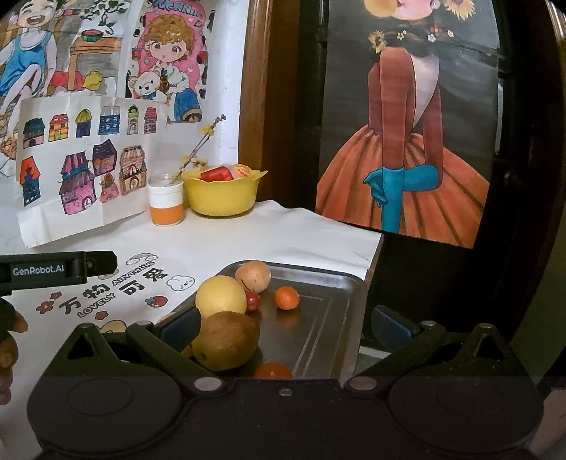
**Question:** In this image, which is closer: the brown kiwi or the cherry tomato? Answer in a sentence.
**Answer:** The brown kiwi sits closer.

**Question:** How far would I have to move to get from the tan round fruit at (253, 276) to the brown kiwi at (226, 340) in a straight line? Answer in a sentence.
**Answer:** They're about 5.0 inches apart.

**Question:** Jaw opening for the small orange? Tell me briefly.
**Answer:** Roughly 1.2 inches.

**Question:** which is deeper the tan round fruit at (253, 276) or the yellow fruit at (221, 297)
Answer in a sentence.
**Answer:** It's the tan round fruit.

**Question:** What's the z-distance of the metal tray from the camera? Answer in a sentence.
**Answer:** The depth is 13.4 inches.

